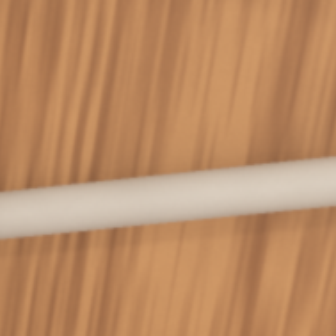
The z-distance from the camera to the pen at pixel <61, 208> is 10 inches.
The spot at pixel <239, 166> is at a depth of 10 inches.
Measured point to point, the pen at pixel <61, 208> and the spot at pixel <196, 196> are 1 inch apart.
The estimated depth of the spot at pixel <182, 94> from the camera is 10 inches.
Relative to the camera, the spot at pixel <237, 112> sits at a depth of 9 inches.
